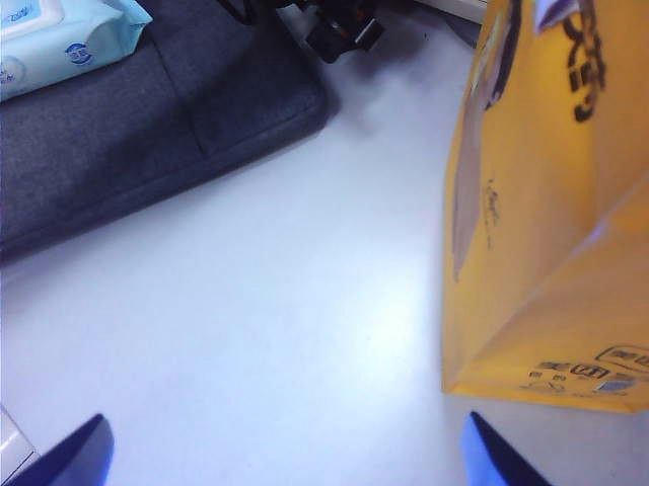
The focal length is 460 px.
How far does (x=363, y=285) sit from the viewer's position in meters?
0.287

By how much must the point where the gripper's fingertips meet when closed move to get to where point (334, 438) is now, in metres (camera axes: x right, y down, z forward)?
(0.011, 0.069, 0.152)

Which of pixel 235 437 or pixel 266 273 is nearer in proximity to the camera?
pixel 235 437

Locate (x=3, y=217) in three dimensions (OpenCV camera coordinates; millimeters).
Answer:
(-221, -16, 313)

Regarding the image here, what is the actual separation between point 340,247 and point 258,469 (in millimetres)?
137

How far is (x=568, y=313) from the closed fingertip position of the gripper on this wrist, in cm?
6.9

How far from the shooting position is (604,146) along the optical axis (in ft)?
0.234

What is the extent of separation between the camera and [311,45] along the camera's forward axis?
0.318m

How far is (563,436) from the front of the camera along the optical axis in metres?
0.236

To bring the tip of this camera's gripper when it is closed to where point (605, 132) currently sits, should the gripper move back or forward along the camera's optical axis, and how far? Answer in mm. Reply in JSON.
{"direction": "back", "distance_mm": 25}

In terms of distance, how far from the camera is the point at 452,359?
21.9 centimetres

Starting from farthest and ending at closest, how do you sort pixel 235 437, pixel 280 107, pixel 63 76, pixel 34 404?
pixel 63 76 → pixel 280 107 → pixel 34 404 → pixel 235 437

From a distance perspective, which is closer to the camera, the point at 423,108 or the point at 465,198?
the point at 465,198

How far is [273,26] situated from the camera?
0.372 metres

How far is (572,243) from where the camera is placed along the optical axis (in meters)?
0.082

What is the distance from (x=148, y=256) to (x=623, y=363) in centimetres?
27.5

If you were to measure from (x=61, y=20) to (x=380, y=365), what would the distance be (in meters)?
0.339

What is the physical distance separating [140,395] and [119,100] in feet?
0.724

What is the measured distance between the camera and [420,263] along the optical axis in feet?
0.948

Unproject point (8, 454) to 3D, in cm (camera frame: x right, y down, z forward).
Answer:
(-18.5, 12.2, 26.3)

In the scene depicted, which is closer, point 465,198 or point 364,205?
point 465,198

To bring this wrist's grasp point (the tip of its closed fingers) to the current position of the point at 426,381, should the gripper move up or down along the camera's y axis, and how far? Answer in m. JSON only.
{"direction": "down", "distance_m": 0.040}

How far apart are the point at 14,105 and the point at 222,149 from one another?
0.590 ft

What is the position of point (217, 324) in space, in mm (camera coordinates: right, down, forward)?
(-70, 52, 286)

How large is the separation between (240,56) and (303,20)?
8.1 centimetres

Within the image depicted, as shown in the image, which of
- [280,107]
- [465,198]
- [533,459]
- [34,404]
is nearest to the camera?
[465,198]

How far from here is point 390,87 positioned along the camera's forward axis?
36.0 centimetres
